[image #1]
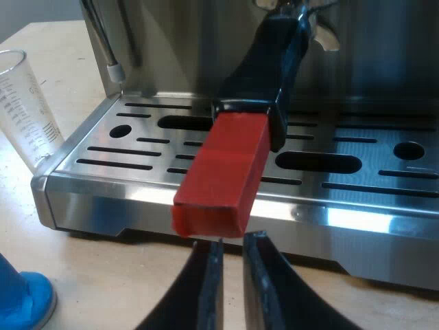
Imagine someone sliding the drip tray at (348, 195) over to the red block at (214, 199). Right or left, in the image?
left
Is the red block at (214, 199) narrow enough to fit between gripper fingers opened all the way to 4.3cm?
yes
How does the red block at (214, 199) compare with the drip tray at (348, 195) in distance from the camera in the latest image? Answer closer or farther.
closer
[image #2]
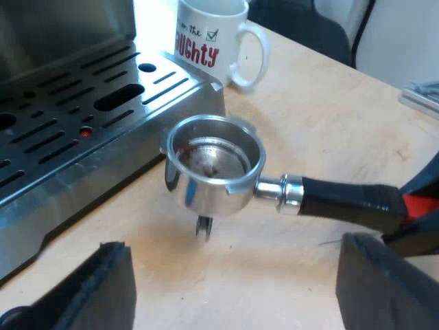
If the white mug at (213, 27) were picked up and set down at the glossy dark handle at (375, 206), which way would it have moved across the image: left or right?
right
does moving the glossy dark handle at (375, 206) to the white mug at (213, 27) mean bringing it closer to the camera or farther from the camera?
farther
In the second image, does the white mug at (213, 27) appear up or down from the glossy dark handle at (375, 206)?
up
